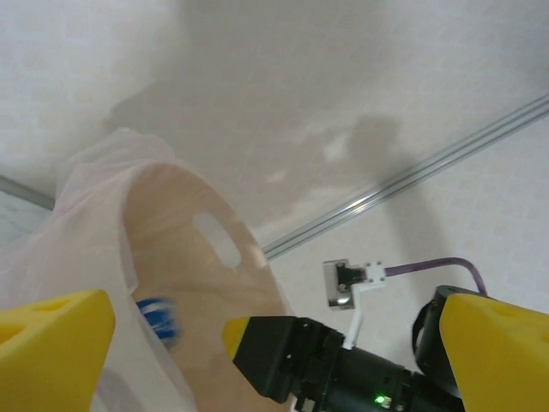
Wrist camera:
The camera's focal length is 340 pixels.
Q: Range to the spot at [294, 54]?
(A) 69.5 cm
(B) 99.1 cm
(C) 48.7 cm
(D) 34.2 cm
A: (C) 48.7 cm
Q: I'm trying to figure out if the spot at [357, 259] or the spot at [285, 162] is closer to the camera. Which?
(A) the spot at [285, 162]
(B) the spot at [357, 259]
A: (A) the spot at [285, 162]
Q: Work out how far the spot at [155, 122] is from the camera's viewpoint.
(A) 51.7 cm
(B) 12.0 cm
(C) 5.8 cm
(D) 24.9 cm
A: (A) 51.7 cm
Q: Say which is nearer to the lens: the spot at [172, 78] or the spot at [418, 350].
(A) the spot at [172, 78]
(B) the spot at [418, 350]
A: (B) the spot at [418, 350]
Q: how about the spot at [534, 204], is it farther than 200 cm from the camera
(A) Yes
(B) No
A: (B) No
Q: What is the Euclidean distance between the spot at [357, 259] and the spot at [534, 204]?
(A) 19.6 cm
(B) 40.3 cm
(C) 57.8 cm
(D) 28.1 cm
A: (B) 40.3 cm
